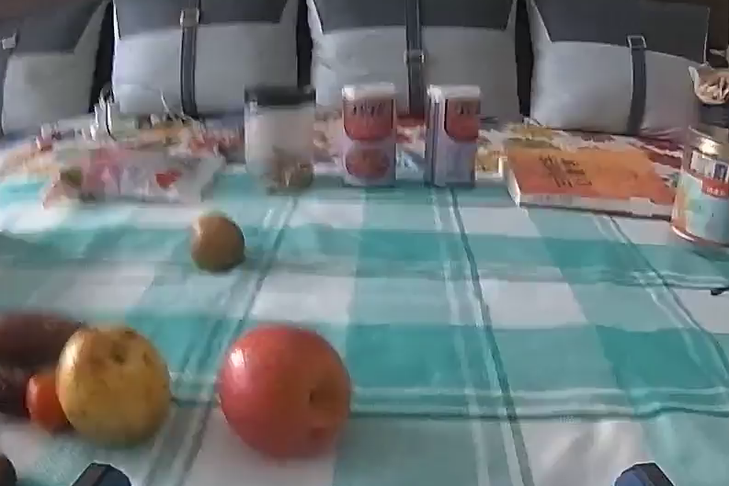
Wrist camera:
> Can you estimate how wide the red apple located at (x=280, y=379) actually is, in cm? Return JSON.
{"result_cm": 6.7}
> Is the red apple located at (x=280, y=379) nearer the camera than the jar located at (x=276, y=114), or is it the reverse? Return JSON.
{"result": "red apple"}
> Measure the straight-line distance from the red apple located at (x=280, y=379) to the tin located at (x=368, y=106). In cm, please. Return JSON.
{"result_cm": 43.5}
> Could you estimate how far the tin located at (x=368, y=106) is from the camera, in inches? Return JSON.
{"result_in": 24.0}
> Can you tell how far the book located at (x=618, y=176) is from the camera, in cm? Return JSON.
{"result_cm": 65.1}
